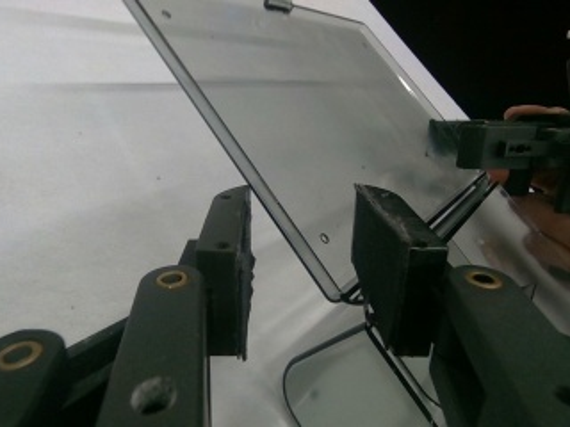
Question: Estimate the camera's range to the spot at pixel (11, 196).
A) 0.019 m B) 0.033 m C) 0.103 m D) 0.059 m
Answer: C) 0.103 m

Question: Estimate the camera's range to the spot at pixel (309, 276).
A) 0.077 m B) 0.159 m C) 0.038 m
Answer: B) 0.159 m

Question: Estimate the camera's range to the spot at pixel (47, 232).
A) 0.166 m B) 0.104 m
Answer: B) 0.104 m

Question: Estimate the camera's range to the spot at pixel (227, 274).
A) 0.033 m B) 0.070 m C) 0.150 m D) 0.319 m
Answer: B) 0.070 m

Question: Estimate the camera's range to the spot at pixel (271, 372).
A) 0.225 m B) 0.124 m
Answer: B) 0.124 m

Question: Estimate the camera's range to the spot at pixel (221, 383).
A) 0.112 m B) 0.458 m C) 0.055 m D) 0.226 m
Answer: A) 0.112 m

